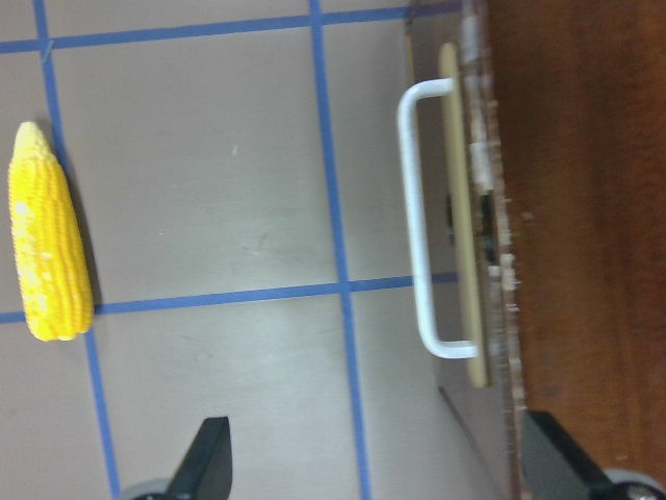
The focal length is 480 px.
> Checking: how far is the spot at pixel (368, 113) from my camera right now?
421 mm
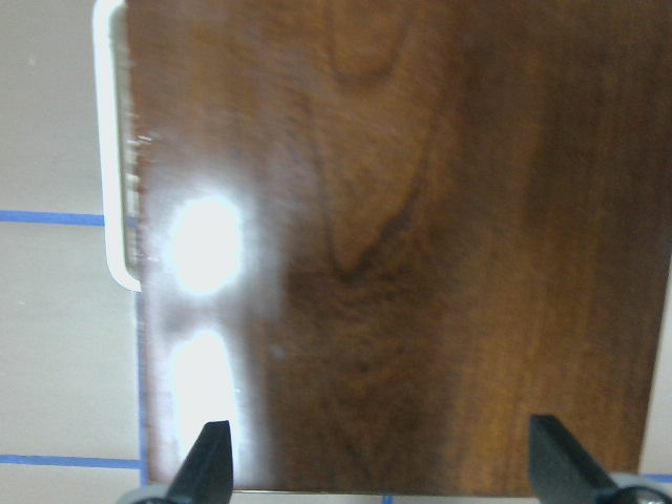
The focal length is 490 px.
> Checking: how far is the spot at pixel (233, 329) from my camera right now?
218 mm
